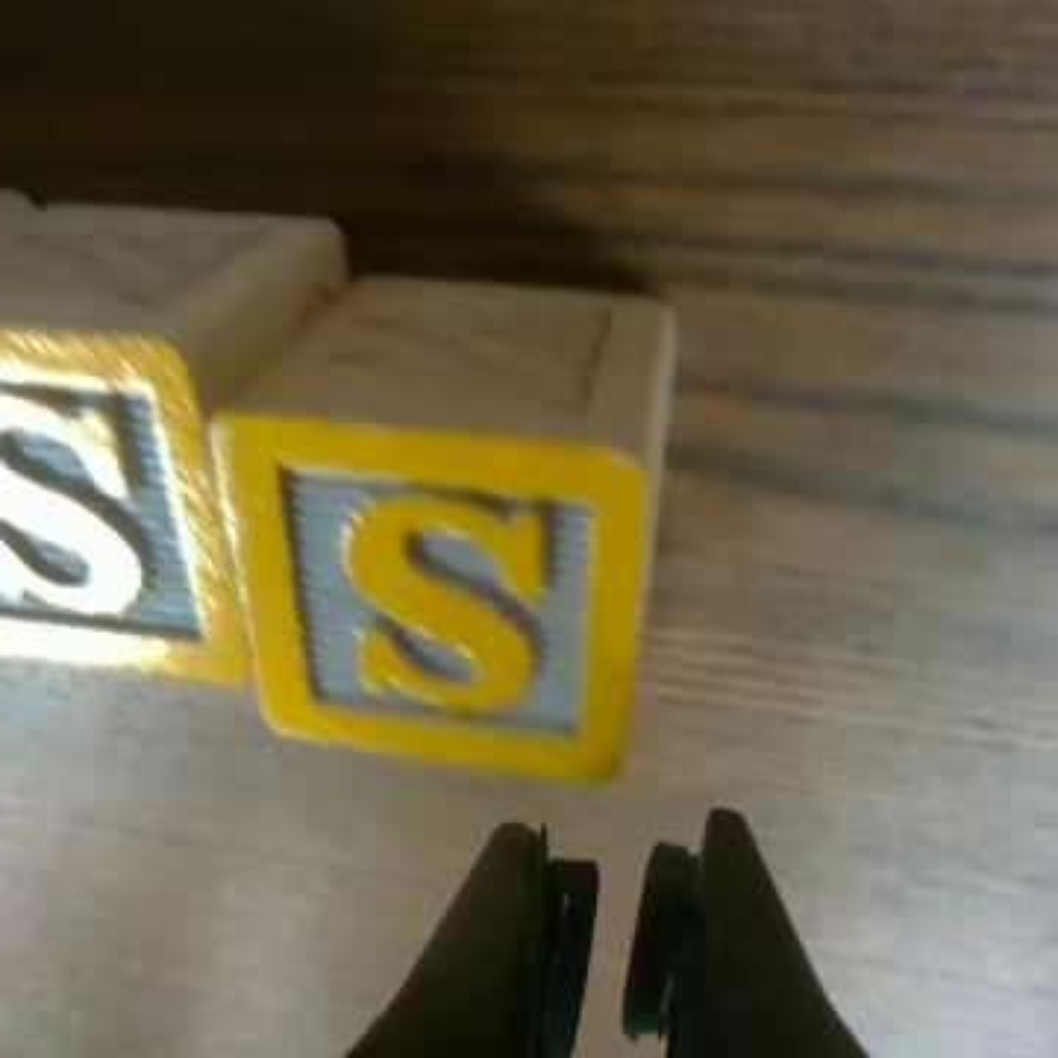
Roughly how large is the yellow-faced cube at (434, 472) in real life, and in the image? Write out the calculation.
Real size: about 4.1 cm
Opposite edges: (402, 750), (457, 283)
Apparent size = sqrt((457 - 402)^2 + (750 - 283)^2) = 470 px
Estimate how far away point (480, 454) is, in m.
0.063
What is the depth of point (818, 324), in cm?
8.6
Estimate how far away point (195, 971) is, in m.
0.161
